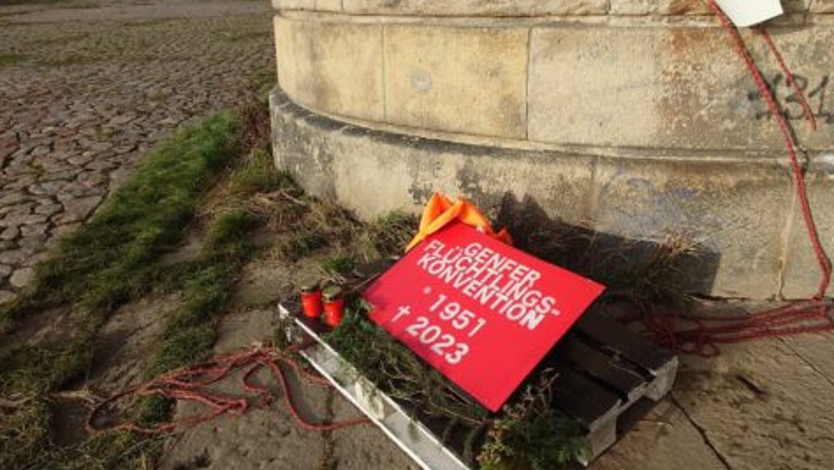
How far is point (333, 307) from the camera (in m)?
2.412
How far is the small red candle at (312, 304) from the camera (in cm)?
249.0
